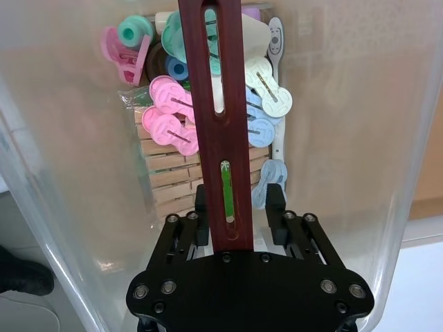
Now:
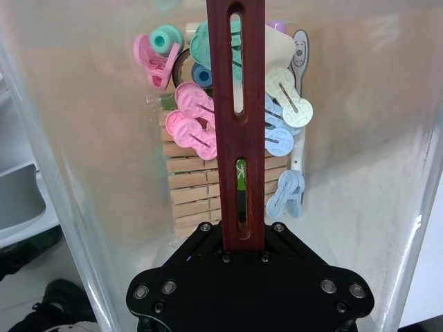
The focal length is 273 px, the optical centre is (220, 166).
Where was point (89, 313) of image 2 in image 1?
[17, 282]
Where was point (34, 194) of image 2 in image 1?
out of view
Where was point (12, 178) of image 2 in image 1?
out of view
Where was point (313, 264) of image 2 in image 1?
on the gripper
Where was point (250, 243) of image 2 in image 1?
on the gripper
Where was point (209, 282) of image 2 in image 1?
on the gripper
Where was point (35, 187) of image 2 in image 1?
out of view
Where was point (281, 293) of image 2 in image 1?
on the gripper
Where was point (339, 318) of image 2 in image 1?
on the gripper
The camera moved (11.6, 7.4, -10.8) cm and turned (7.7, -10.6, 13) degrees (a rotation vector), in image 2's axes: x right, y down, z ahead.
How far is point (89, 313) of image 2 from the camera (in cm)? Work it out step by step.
Match in image 1: (17, 282)
Lens distortion: small
Corrected for the turn = (17, 282) rotated by (-7.7, 10.6, -13) degrees = (108, 350)
Disparity in y = 350 − 313 = 37 px
Pixels from centre = 350 − 166 = 184 px
Depth = (focal length × move down − pixels from centre × move ahead) / disparity = (273 × 7.4 − 184 × (-10.8)) / 37 = (2020.2 − (-1987.2)) / 37 = 4007.4 / 37 = 108.3 cm
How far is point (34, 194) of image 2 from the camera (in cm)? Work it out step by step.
Match in image 1: out of view, so can't triangulate
Depth by eye ≈ 43.7 cm
